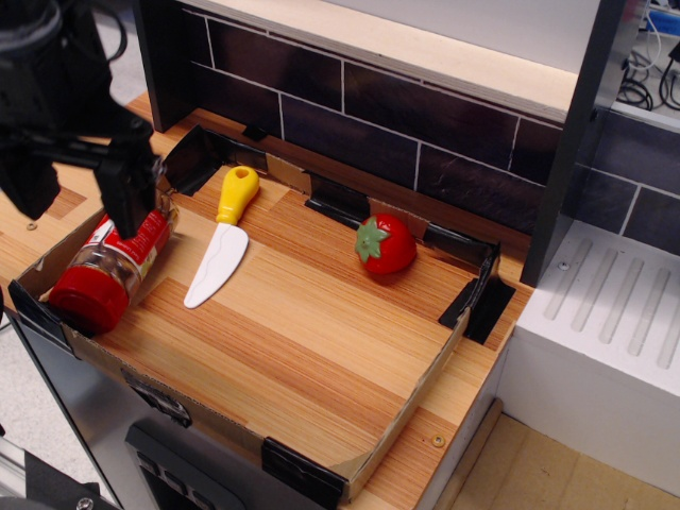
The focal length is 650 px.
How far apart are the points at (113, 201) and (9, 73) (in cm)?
6.9
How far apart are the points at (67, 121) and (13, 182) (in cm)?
5.6
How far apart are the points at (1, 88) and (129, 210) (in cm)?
7.4
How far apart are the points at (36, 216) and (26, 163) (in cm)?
2.9
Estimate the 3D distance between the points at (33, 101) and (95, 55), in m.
0.038
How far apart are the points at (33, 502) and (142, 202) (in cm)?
14.8
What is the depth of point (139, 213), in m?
0.332
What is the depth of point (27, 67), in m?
0.261
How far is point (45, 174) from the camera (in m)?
0.340
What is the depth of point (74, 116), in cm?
29.1
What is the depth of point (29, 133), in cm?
28.7
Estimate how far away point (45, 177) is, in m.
0.341
